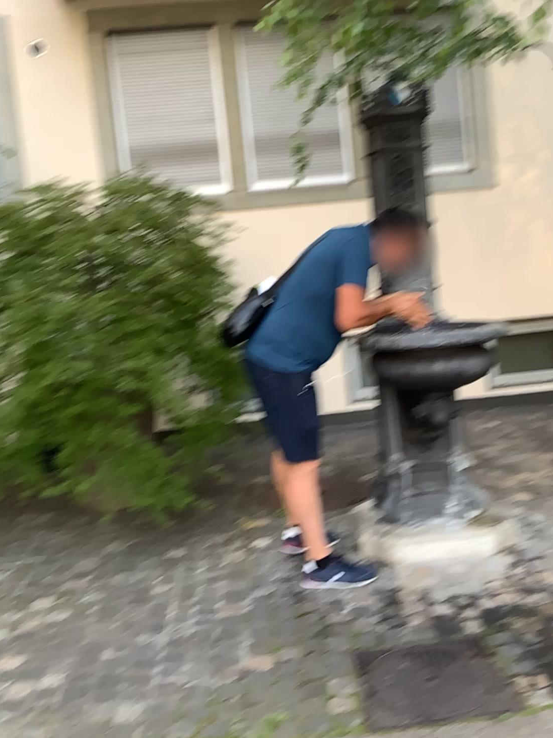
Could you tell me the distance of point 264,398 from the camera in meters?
3.34

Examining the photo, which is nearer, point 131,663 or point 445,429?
point 131,663

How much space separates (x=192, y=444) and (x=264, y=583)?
104 cm

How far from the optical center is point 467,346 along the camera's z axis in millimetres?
3174

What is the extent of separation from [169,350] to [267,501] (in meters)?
1.05

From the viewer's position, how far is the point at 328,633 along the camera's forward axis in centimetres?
304

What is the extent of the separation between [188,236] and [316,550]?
1.86 meters

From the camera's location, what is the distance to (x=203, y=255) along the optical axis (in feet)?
14.2

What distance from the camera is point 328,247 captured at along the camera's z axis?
313 cm

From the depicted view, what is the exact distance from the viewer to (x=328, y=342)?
3.30 m

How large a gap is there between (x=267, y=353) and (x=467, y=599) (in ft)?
4.06

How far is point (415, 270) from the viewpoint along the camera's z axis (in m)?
3.56

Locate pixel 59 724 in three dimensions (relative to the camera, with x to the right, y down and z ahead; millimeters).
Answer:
(-687, 1126, 2656)

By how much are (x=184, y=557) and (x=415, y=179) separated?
2.06 m

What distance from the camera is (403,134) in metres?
3.55

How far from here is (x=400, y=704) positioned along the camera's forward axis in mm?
2541

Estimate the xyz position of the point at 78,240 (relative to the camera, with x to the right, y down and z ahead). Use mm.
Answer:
(-974, -636, 3993)

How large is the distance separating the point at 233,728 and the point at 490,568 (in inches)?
54.1

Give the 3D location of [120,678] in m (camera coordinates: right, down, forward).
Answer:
(-0.54, 1.07, 2.87)
